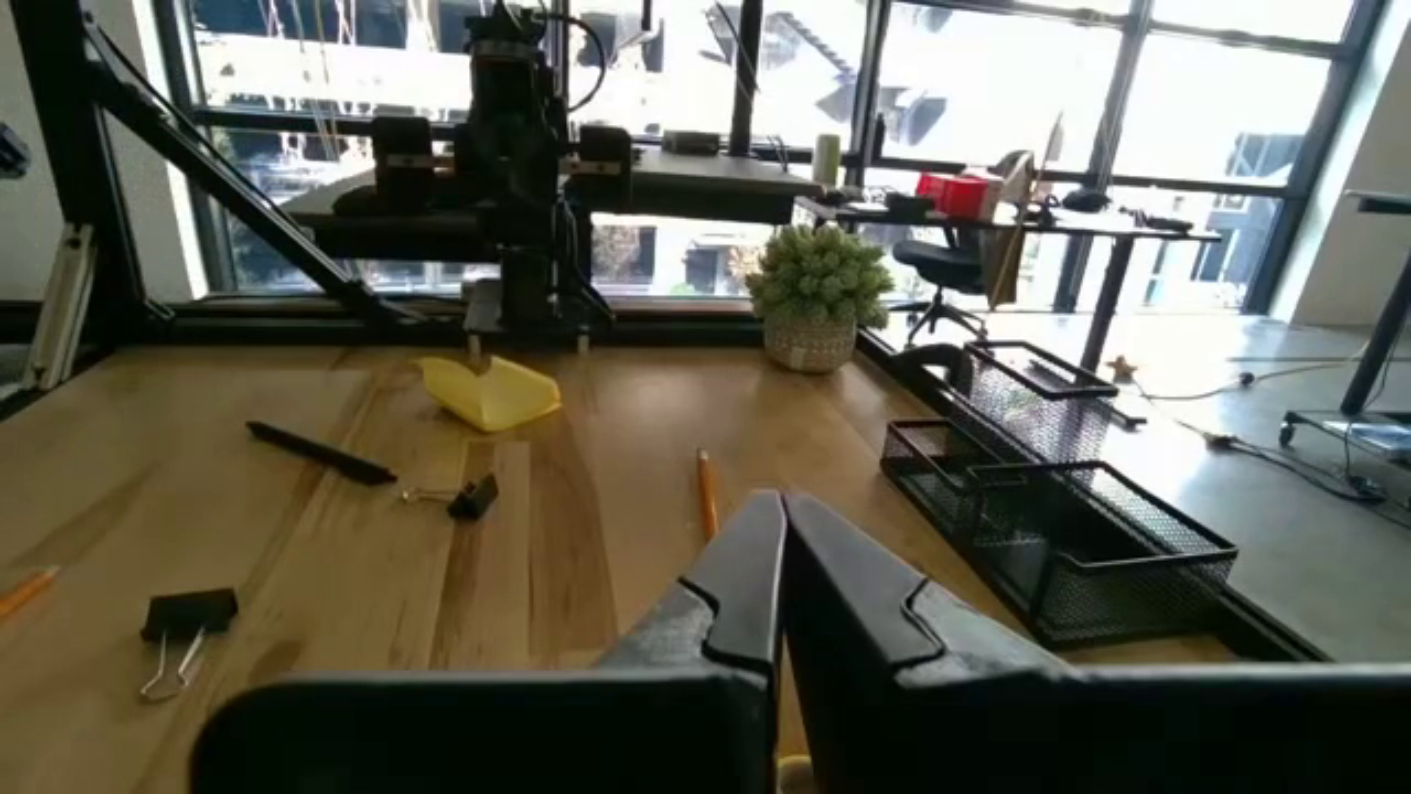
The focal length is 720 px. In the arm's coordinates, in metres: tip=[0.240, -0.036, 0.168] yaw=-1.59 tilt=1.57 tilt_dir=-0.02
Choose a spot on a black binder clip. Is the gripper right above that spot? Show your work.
Black binder clip: pixel (188, 616)
Spot straight below the gripper: below the image
Gap right in the image ≈ -0.238 m
Gap up in the image ≈ 0.173 m
Image right, in the arm's axes = (cos(yaw), sin(yaw)) = (cos(-1.59), sin(-1.59)) = (-0.019, -1.000)
Image up, in the arm's axes = (-sin(yaw), cos(yaw)) = (1.000, -0.019)
Move = gap right × image right + gap up × image up = -0.238 × (-0.019, -1.000) + 0.173 × (1.000, -0.019) = (0.178, 0.235) m
Target = tip + move = (0.240, -0.036) + (0.178, 0.235) = (0.418, 0.199) m
Distance to move = √(0.178² + 0.235²) = 0.295 m
Lined up (within 0.02 m)? 0.295 ≥ 0.02, so no
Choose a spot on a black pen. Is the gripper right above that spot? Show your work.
Black pen: pixel (360, 470)
Spot straight below the gripper: below the image
Gap right in the image ≈ -0.230 m
Gap up in the image ≈ 0.326 m
Image right, in the arm's axes = (cos(yaw), sin(yaw)) = (cos(-1.59), sin(-1.59)) = (-0.019, -1.000)
Image up, in the arm's axes = (-sin(yaw), cos(yaw)) = (1.000, -0.019)
Move = gap right × image right + gap up × image up = -0.230 × (-0.019, -1.000) + 0.326 × (1.000, -0.019) = (0.330, 0.224) m
Target = tip + move = (0.240, -0.036) + (0.330, 0.224) = (0.570, 0.188) m
Distance to move = √(0.330² + 0.224²) = 0.399 m
Lined up (within 0.02 m)? 0.399 ≥ 0.02, so no
